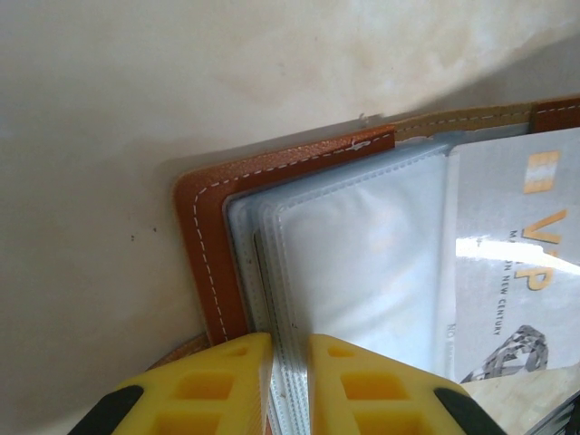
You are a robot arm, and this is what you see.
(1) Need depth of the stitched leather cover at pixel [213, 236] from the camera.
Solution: That's 7.7 centimeters.
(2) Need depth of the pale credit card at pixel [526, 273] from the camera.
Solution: That's 11.1 centimeters.
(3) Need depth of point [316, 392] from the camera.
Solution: That's 6.6 centimeters.
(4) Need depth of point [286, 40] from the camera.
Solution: That's 7.4 centimeters.
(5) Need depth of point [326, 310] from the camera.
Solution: That's 8.9 centimeters.
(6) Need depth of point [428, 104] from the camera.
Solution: That's 9.8 centimeters.
